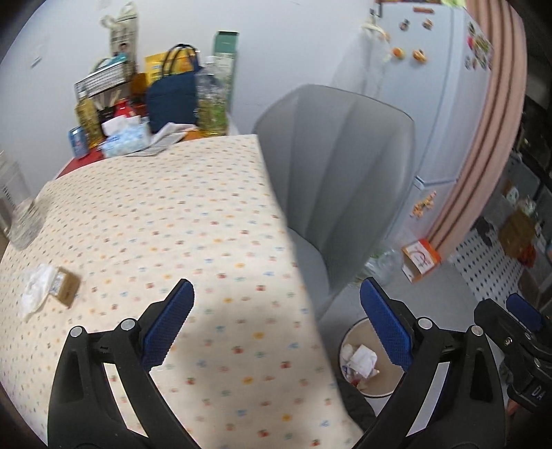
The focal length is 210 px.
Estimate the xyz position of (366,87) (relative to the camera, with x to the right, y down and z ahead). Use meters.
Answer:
(0.492, -0.720, 0.903)

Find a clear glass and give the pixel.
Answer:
(23, 221)

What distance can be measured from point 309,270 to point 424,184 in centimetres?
66.6

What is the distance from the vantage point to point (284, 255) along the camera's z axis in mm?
262

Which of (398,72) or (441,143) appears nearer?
(441,143)

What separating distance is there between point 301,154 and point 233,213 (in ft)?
1.210

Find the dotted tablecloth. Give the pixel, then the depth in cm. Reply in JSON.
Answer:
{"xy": [194, 221], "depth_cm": 29.4}

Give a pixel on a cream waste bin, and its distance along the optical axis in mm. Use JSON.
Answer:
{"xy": [347, 336], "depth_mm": 479}

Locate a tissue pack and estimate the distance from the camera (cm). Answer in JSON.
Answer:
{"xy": [127, 138], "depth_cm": 43.5}

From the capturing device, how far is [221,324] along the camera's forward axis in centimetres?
18.9

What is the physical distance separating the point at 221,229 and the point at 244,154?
24.0 cm

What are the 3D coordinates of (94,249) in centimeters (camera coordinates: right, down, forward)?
(-27.7, 4.3, 23.3)

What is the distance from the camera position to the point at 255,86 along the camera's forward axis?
842 mm

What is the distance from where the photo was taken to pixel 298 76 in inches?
33.53

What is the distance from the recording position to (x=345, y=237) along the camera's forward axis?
1.717 feet

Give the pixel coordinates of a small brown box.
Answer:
(66, 286)

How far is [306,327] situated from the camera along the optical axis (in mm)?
194

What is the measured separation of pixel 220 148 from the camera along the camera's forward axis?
1.554ft

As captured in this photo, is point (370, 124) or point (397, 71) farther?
point (397, 71)

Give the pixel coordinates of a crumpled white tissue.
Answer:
(37, 288)

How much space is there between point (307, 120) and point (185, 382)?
0.635 meters

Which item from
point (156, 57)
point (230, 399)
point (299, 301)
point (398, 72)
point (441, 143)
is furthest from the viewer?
point (398, 72)

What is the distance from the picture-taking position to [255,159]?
0.457 m
